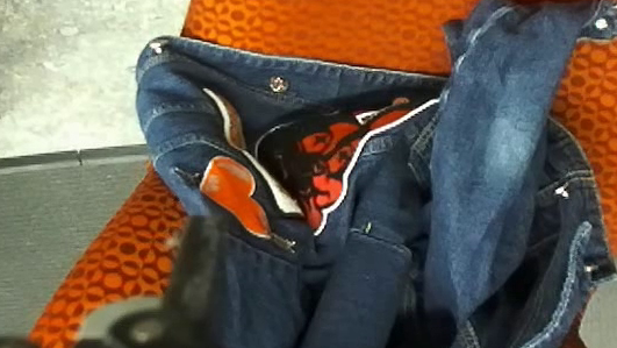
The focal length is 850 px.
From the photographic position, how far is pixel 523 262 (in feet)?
2.171

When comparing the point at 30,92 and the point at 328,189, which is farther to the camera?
the point at 30,92

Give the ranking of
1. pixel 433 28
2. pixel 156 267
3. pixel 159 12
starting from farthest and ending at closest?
pixel 159 12, pixel 433 28, pixel 156 267

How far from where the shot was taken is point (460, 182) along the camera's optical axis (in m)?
0.634

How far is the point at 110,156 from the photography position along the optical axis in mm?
1641

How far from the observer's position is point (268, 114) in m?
0.772

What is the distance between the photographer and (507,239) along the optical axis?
0.640 meters

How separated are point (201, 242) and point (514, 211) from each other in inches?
20.73

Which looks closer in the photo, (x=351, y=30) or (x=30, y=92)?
(x=351, y=30)

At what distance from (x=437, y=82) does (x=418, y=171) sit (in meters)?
0.113

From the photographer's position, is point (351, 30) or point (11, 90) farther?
point (11, 90)

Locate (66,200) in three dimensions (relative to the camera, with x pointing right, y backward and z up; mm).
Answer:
(-488, -1710, -53)

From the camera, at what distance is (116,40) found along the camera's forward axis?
4.867 feet

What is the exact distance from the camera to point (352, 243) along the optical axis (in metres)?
0.667

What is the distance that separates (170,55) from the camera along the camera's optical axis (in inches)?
29.50

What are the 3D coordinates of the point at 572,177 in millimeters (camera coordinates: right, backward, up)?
(204, -667, -2)

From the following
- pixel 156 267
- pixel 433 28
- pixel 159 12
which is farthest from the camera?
pixel 159 12

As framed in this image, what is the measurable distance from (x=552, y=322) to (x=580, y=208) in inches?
4.62

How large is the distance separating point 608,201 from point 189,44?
0.412 meters

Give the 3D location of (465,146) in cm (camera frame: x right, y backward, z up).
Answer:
(11.7, -63.8, 2.1)

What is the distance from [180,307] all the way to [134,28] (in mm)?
1394

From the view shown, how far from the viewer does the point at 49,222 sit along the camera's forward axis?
1.753 m

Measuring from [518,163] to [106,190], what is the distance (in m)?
1.182
